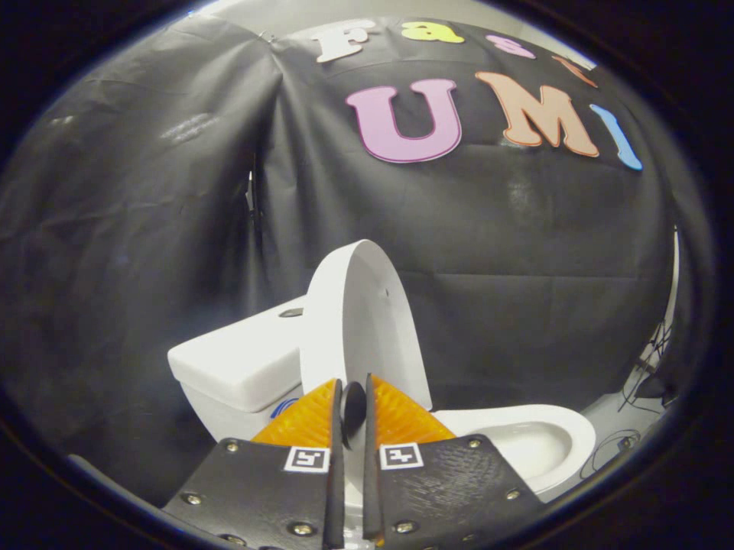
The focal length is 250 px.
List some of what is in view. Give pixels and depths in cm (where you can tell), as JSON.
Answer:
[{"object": "tank", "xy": [237, 363]}, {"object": "black booth wall", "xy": [508, 244], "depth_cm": 55.2}, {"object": "toilet lid", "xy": [359, 321]}]

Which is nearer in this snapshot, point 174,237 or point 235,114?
point 174,237

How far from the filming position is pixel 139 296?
344 mm

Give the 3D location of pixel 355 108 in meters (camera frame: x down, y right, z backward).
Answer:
(-0.589, -0.027, -0.607)

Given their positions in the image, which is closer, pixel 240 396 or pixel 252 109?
pixel 240 396

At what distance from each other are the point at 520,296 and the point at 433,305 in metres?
0.23

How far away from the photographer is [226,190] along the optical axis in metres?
0.52

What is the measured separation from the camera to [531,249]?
1.753 feet

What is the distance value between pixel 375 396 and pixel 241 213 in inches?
24.66

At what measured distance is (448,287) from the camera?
1.988 ft

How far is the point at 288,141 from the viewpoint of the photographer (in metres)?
0.62

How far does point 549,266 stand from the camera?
20.57 inches

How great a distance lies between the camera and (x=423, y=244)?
2.011 ft

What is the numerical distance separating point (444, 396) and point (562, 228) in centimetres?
63.0

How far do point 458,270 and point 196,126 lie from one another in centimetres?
79.2

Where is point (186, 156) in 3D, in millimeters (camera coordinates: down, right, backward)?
(-326, -412, -403)

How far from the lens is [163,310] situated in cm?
38.9

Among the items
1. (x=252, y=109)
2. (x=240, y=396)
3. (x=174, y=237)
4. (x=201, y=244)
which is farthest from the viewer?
(x=252, y=109)
